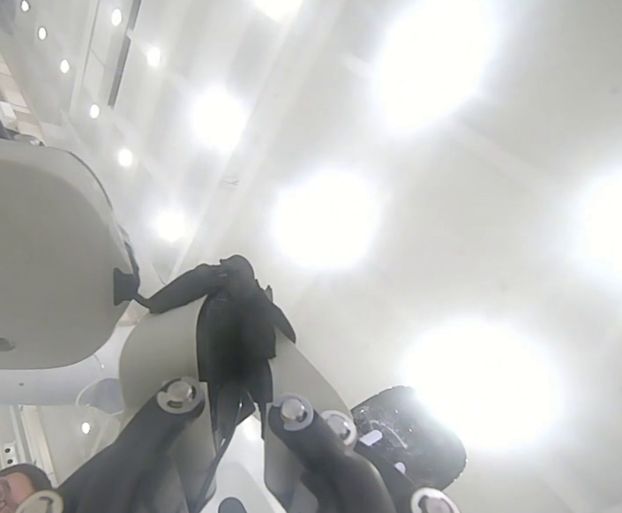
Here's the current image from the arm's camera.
The estimated depth of pixel 216,13 from the camera is 5.02 meters.
A string stretched from pixel 208,174 to pixel 33,96 would measure 3.45 meters.
From the look of it, pixel 408,11 is 4.60 meters from the camera.
Measured from the camera, pixel 208,174 is 5.29 meters away.
The distance between the lens and pixel 122,114 is 5.57 meters.
The depth of pixel 576,504 is 4.48 meters.
In camera coordinates, pixel 525,215 has a depth of 4.48 meters.
